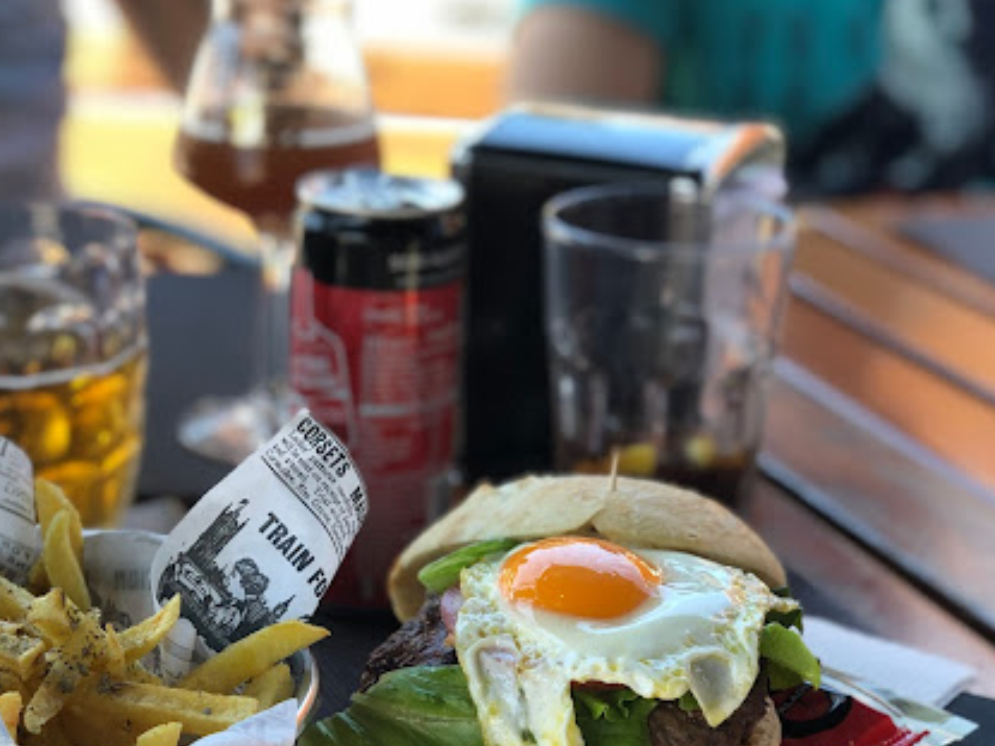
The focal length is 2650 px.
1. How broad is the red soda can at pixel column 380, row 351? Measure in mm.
57 mm
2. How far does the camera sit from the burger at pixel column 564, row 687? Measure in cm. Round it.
71 cm
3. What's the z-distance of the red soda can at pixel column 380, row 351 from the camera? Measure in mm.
873 mm
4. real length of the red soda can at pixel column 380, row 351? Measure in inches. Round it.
6 in
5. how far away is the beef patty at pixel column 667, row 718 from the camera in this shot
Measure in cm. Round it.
72 cm
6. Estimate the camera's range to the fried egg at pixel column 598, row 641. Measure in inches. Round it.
28 in
